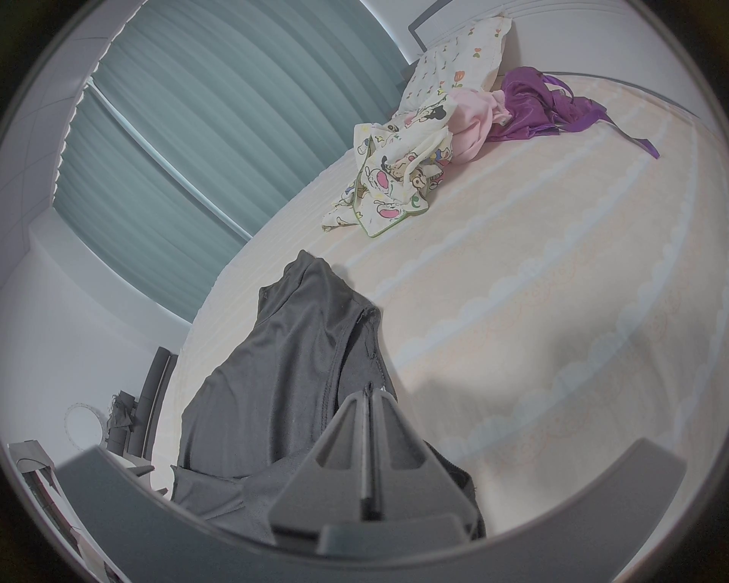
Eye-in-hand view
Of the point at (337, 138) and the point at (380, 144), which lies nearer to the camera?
point at (380, 144)

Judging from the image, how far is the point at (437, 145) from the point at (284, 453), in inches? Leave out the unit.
14.8

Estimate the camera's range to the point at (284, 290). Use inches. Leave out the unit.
13.3

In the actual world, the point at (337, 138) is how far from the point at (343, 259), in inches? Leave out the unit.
55.0

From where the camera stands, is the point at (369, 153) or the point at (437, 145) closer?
point at (437, 145)

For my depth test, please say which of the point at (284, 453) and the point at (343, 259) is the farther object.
point at (343, 259)

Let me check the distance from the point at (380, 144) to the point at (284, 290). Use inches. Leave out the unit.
11.6

